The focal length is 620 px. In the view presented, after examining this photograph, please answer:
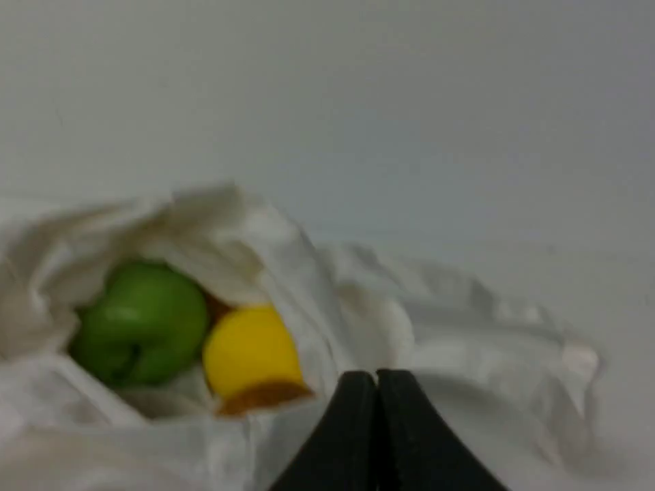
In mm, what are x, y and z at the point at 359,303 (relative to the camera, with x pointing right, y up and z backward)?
(20, -36, -380)

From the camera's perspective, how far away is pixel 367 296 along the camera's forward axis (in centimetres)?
38.2

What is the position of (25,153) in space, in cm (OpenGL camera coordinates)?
(-26.2, 8.0, -54.8)

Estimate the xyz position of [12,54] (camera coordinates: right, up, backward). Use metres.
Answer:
(-0.249, 0.151, -0.499)

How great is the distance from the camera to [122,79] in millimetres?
509

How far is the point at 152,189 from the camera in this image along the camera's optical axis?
558 mm

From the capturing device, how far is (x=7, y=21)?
48.4 cm

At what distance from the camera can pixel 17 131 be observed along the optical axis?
0.538 metres

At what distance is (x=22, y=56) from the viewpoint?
50.1cm

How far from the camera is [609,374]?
0.408 m

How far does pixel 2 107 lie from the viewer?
0.526 metres

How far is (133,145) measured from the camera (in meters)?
0.541
